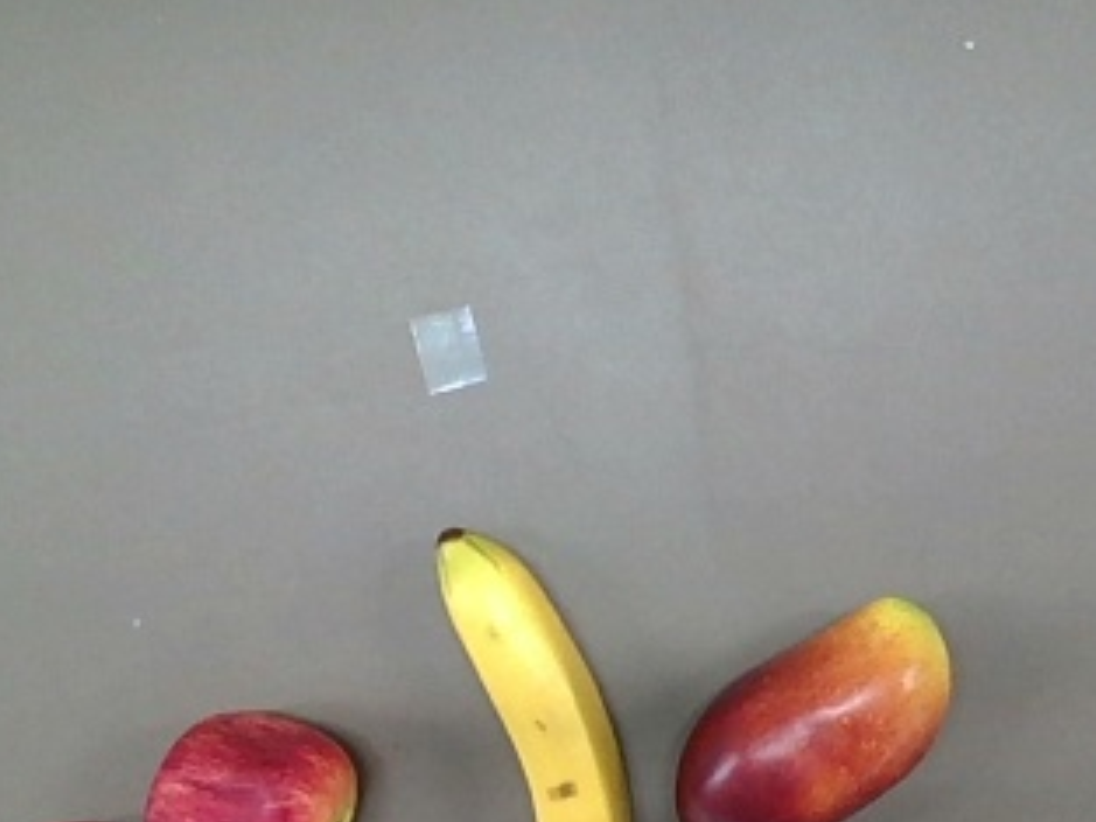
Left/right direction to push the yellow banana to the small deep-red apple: left.
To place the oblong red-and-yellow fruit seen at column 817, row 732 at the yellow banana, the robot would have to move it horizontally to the left in the image.
